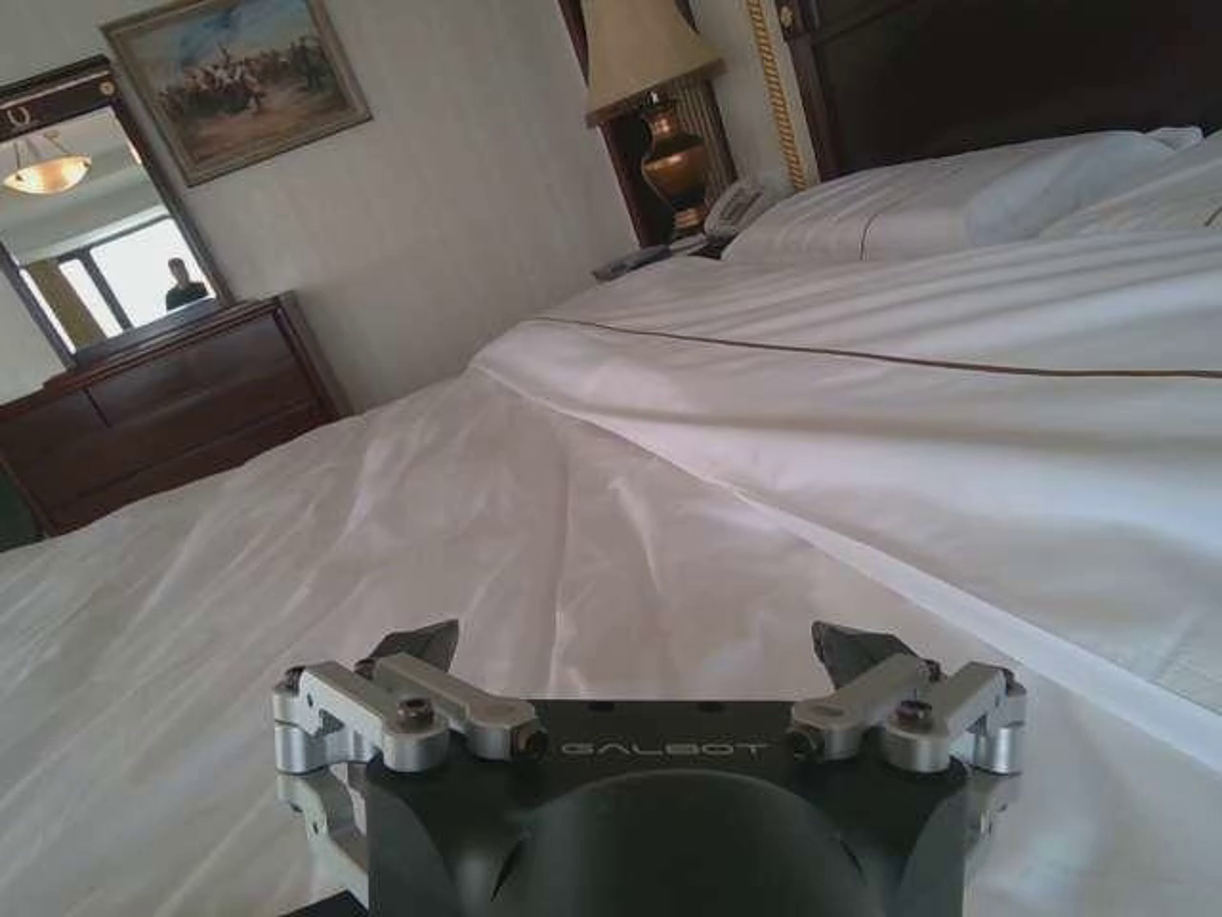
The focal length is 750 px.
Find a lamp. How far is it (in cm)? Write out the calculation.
Position in the image: (52, 172)
Endpoints: (42, 193), (57, 136)
Apparent size = √((57 - 42)² + (193 - 136)²) = 59 px
Physical size ≈ 22.3 cm
Depth = focal length × physical size / apparent size = 750 × 22.3 / 59 = 283.5 cm
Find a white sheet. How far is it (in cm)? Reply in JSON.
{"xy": [596, 572], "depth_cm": 60.9}
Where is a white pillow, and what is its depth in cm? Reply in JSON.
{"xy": [923, 209], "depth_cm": 112.8}
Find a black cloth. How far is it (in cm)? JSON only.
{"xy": [188, 295], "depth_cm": 309.2}
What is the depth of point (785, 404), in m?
0.620
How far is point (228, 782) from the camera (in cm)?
52.0
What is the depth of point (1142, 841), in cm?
27.3
